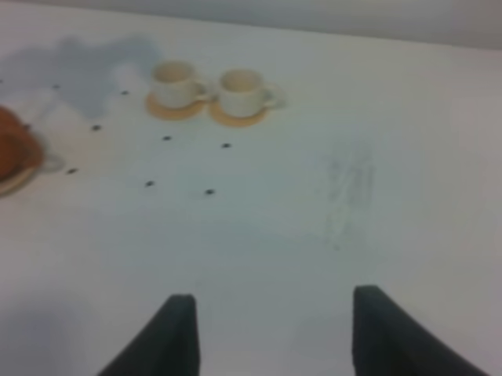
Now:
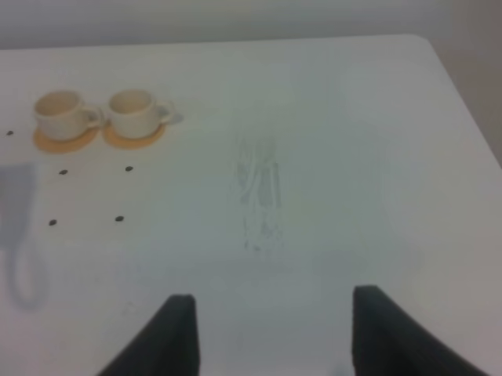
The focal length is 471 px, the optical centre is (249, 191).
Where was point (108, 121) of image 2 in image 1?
[216, 96]
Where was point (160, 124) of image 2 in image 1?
[263, 107]
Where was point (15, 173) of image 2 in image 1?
[124, 131]
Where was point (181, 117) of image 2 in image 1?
[285, 104]
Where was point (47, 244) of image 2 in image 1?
[142, 201]
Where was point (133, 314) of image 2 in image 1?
[208, 284]
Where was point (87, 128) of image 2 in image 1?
[195, 100]
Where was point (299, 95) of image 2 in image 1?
[410, 101]
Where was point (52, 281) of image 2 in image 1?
[141, 237]
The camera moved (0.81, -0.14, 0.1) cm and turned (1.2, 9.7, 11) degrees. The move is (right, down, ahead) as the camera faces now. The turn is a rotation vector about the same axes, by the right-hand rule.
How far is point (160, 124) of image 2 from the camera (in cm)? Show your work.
In image 1: (263, 107)
Lens distortion: small
Without the rotation = (263, 107) rotated by (-1.2, -9.7, -11) degrees = (168, 123)
Shift in x = 168 - 160 = 8 px, too small to triangulate
Estimated depth: about 49.2 cm
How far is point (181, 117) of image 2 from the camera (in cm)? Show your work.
In image 1: (285, 104)
Lens distortion: small
Without the rotation = (285, 104) rotated by (-1.2, -9.7, -11) degrees = (189, 116)
Shift in x = 189 - 181 = 8 px, too small to triangulate
Estimated depth: about 49.9 cm
